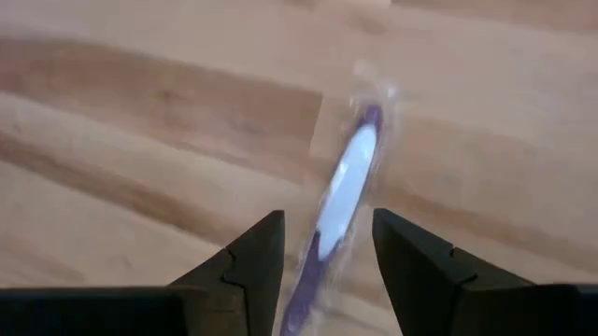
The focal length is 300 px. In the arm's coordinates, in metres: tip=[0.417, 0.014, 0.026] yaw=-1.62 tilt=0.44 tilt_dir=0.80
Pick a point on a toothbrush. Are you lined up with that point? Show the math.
Toothbrush: at (349, 177)
Where the gripper would land: (348, 205)
Error right in the picture ≈ 0.000 m
Error up in the picture ≈ 0.012 m
Picture right, in the arm's axes = (cos(yaw), sin(yaw)) = (cos(-1.62), sin(-1.62)) = (-0.049, -0.999)
Picture up, in the arm's axes = (-sin(yaw), cos(yaw)) = (0.999, -0.049)
Move = error right * picture right + error up * picture up = 0.000 * (-0.049, -0.999) + 0.012 * (0.999, -0.049) = (0.012, -0.001) m
Target = tip + move = (0.417, 0.014) + (0.012, -0.001) = (0.429, 0.013) m
Length of the move = sqrt(0.012^2 + (-0.001)^2) = 0.012 m
Lined up (within 0.02 m)? 0.012 < 0.02, so yes
